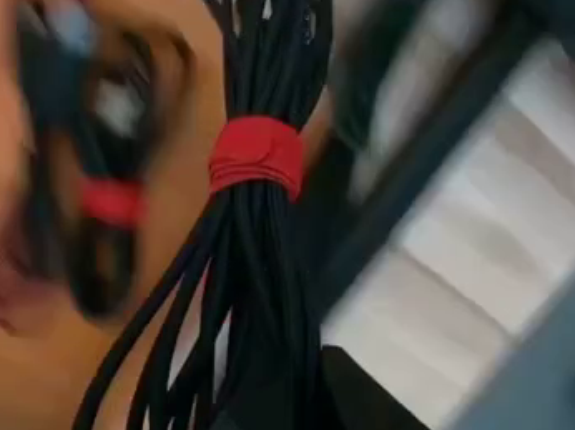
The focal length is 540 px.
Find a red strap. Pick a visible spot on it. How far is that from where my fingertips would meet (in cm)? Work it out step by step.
Where the fingertips would meet: pixel (287, 369), depth ~ 10.9 cm
Red strap: pixel (256, 153), depth ~ 10.5 cm
Forward = object depth - fingertip depth = 10.5 - 10.9 = -0.4 cm
Right of the fingertips ~ -0.6 cm
Down from the fingertips ~ -4.3 cm
Distance = sqrt(forward**2 + right**2 + down**2) = sqrt((-0.4)**2 + (-0.6)**2 + (-4.3)**2) = 4.4 cm
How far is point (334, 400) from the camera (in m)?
0.079
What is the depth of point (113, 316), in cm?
27.2
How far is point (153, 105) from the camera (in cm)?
24.4
